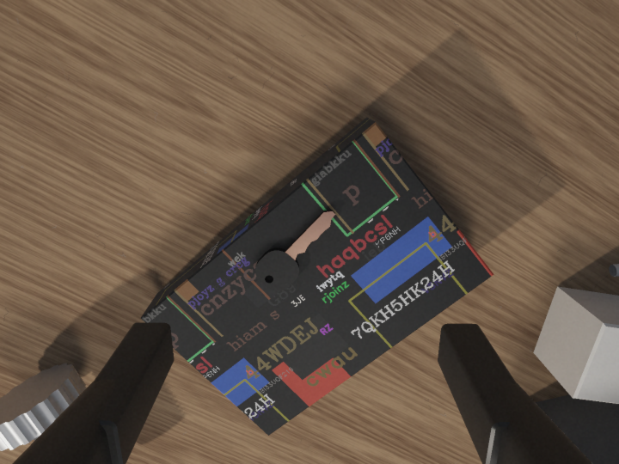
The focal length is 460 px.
(1) fingertips to the bolt, full move in tool frame pls
A) right by 13 centimeters / up by 9 centimeters / forward by 9 centimeters
B) right by 13 centimeters / down by 9 centimeters / forward by 9 centimeters
C) left by 13 centimeters / down by 9 centimeters / forward by 9 centimeters
D) left by 13 centimeters / up by 9 centimeters / forward by 9 centimeters
Solution: C
(2) fingertips to pixel x=205, y=28, full move in tool frame pls
A) left by 5 centimeters / up by 8 centimeters / forward by 13 centimeters
B) right by 5 centimeters / down by 8 centimeters / forward by 13 centimeters
C) right by 5 centimeters / up by 8 centimeters / forward by 13 centimeters
D) left by 5 centimeters / down by 8 centimeters / forward by 13 centimeters
Solution: A
(3) fingertips to the block at x=582, y=344, full move in tool frame pls
A) left by 14 centimeters / up by 7 centimeters / forward by 10 centimeters
B) right by 14 centimeters / up by 7 centimeters / forward by 10 centimeters
C) left by 14 centimeters / down by 7 centimeters / forward by 10 centimeters
D) right by 14 centimeters / down by 7 centimeters / forward by 10 centimeters
Solution: D
